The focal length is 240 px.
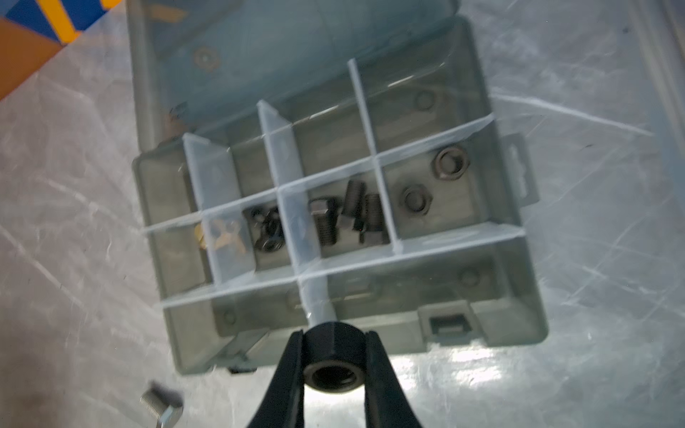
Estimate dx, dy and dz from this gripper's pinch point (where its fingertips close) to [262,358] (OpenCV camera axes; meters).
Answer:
(-0.061, 0.070, 0.111)

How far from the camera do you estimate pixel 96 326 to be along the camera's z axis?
323 mm

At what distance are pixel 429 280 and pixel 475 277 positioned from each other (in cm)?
3.5

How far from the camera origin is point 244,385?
0.26 meters

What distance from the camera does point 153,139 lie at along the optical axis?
0.28 meters

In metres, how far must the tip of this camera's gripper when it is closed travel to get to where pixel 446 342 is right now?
0.11

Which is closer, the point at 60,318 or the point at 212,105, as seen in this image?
the point at 212,105

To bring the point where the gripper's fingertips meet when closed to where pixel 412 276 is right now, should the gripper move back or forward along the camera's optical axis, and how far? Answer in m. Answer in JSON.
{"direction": "forward", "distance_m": 0.114}

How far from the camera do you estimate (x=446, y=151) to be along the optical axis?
183 millimetres

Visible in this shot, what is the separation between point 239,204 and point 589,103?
0.882 ft

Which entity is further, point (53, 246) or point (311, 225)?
point (53, 246)

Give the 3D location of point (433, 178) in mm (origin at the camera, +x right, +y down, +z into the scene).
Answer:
(82, -23, 200)

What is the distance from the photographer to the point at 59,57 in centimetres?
32.2

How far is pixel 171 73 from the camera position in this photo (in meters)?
0.27

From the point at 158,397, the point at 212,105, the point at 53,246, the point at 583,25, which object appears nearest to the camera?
the point at 583,25

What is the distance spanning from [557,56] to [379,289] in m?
0.22

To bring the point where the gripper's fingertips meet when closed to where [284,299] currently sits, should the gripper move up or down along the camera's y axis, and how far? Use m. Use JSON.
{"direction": "down", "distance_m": 0.036}

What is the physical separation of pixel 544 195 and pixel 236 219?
0.26 metres

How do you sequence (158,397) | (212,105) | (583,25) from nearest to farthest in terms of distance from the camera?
(583,25) < (212,105) < (158,397)

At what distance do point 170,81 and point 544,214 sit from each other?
0.38 m

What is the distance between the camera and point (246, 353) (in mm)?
215

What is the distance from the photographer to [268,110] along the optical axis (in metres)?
0.19

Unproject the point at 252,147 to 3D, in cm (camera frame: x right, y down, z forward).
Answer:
(-8.4, -5.8, 24.4)

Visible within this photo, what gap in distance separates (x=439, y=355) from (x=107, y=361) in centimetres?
41.6

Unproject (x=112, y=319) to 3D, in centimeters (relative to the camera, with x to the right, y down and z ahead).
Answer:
(-29.2, 13.7, 31.4)

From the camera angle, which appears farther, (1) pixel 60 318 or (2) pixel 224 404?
(1) pixel 60 318

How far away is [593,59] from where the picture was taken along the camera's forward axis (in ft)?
0.56
